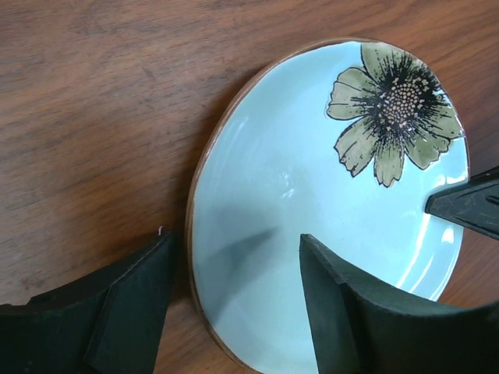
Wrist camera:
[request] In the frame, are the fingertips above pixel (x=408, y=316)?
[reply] Yes
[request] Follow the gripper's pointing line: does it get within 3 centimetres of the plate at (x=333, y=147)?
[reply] No
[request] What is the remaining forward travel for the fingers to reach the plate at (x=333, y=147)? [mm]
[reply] 53
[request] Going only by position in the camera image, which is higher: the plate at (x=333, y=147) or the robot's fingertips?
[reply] The plate at (x=333, y=147)
